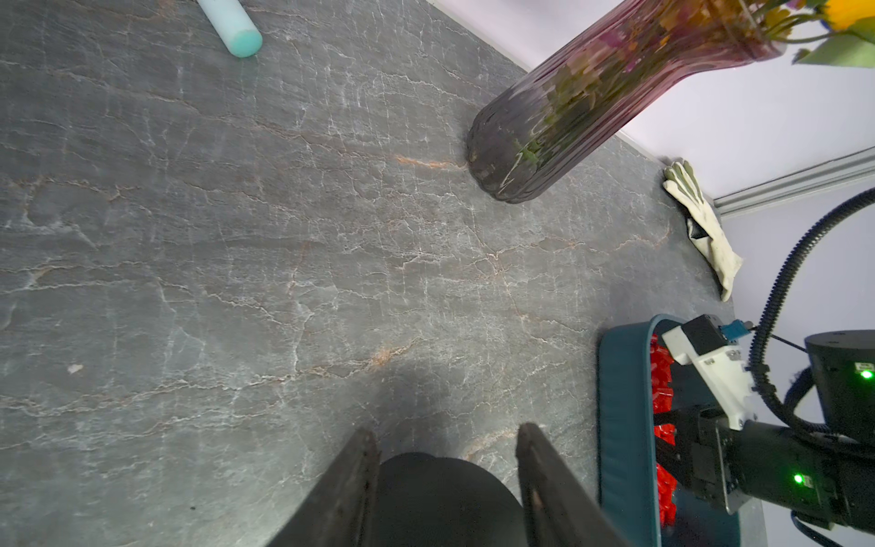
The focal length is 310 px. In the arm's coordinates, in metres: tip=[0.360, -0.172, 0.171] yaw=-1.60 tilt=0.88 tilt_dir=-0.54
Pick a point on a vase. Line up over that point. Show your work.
Vase: at (654, 42)
Spot straight below the gripper: (334, 396)
Offset right in the picture ~ 0.135 m
Offset up in the picture ~ 0.199 m
Picture right, in the arm's axes = (cos(yaw), sin(yaw)) = (cos(-1.60), sin(-1.60)) = (-0.029, -1.000)
Picture up, in the arm's axes = (-sin(yaw), cos(yaw)) = (1.000, -0.029)
Move = offset right * picture right + offset up * picture up = 0.135 * (-0.029, -1.000) + 0.199 * (1.000, -0.029) = (0.195, -0.141) m
Goal = tip + move = (0.360, -0.172) + (0.195, -0.141) = (0.555, -0.313) m
Length of the move = sqrt(0.195**2 + (-0.141)**2) = 0.241 m
Lined up before moving (within 0.02 m)? 0.241 >= 0.02, so no
